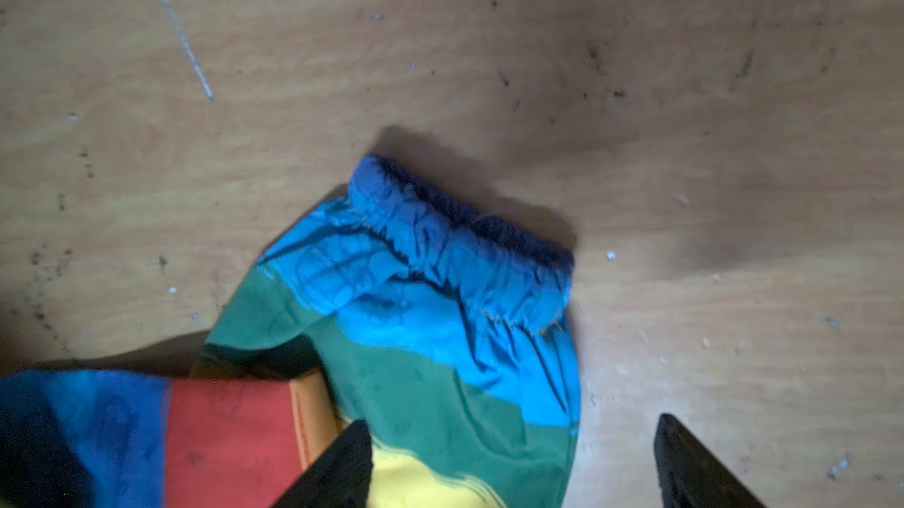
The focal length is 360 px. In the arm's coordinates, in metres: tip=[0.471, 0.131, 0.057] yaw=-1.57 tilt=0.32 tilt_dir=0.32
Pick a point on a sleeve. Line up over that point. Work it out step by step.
Sleeve: at (447, 393)
Where the gripper would land: (512, 373)
Error right in the image ≈ -0.025 m
Error up in the image ≈ -0.013 m
Image right, in the arm's axes = (cos(yaw), sin(yaw)) = (cos(-1.57), sin(-1.57)) = (0.001, -1.000)
Image up, in the arm's axes = (-sin(yaw), cos(yaw)) = (1.000, 0.001)
Move = error right × image right + error up × image up = -0.025 × (0.001, -1.000) + (-0.013) × (1.000, 0.001) = (-0.013, 0.025) m
New position = tip + move = (0.471, 0.131) + (-0.013, 0.025) = (0.458, 0.156) m
Distance to move = √((-0.013)² + 0.025²) = 0.028 m
Lined up to begin with (within 0.02 m)? 0.028 ≥ 0.02, so no
